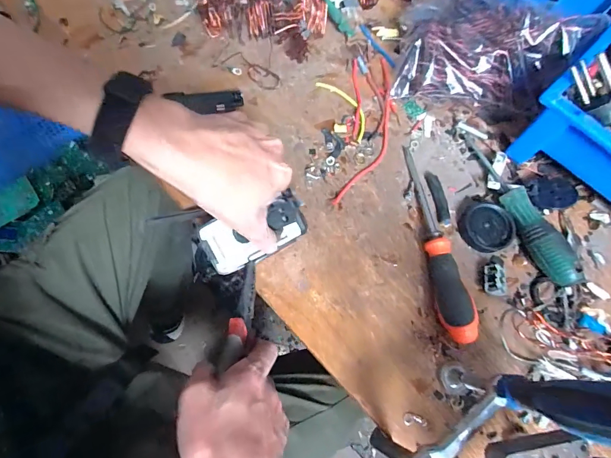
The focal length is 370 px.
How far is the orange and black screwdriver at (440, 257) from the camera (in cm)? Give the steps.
Edges: (402, 150), (476, 340)
Actual size across the view ≈ 20.7 cm
Size in the image = √((476 − 402)² + (340 − 150)²) = 204 px
Depth = focal length × actual size ÷ size in the image = 370 × 20.7 ÷ 204 = 37.5 cm
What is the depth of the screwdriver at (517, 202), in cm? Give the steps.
Edges: (464, 136), (583, 282)
Actual size across the view ≈ 20.0 cm
Size in the image = √((583 − 464)² + (282 − 136)²) = 188 px
Depth = focal length × actual size ÷ size in the image = 370 × 20.0 ÷ 188 = 39.4 cm
